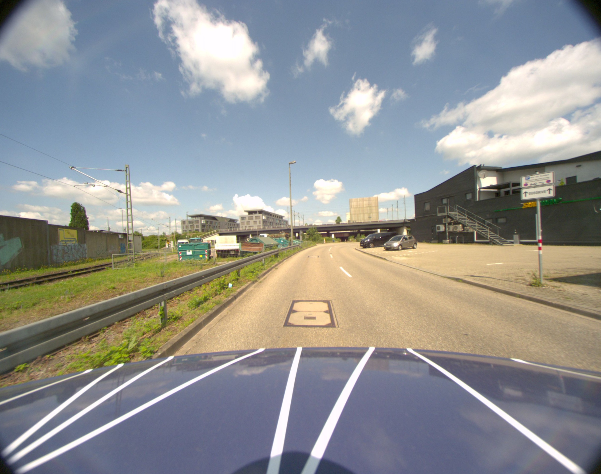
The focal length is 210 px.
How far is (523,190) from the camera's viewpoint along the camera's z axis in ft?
19.8

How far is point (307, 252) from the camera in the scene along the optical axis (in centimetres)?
2959

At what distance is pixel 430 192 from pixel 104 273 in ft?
119

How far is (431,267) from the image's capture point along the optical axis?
11.4m

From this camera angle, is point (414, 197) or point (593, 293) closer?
point (593, 293)

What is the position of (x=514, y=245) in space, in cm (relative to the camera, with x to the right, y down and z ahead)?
(2008, 79, 2006)

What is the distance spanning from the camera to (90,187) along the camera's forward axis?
48.6 ft

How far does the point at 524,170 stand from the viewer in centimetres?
2205

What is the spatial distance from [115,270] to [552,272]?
23.9 m

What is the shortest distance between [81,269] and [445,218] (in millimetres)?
39187

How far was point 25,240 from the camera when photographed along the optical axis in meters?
15.7

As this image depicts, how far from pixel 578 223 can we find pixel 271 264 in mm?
23279

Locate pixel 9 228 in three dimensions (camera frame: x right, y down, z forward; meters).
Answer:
(-19.82, -0.60, 14.59)

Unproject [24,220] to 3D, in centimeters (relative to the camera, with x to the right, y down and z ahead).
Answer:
(-2020, -116, 1568)

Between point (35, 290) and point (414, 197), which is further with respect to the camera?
point (414, 197)

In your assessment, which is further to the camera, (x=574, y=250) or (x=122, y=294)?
(x=574, y=250)

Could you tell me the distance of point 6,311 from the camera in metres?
6.01

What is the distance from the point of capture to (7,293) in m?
9.14

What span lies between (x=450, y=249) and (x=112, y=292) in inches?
1039

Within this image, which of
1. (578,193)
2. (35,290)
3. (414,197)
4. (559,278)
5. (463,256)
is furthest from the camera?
(414,197)

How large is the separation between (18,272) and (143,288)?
14574 millimetres

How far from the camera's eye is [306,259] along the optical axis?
732 inches

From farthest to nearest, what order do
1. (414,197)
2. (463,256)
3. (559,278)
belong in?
(414,197) > (463,256) > (559,278)
